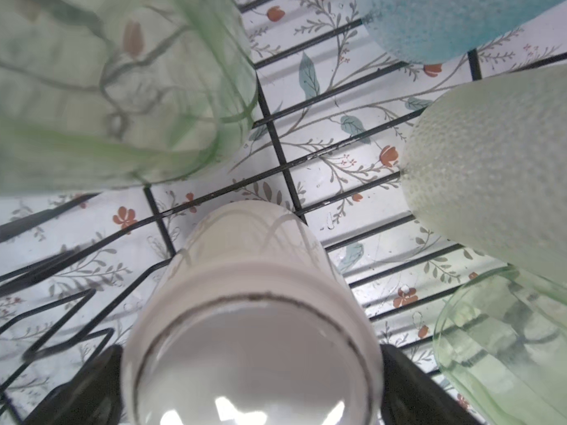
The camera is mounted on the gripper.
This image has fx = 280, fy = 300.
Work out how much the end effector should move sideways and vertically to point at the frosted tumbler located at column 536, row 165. 9 centimetres to the right, 6 centimetres up
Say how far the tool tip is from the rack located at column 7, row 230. 19 centimetres
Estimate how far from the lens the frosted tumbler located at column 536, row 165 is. 8 centimetres
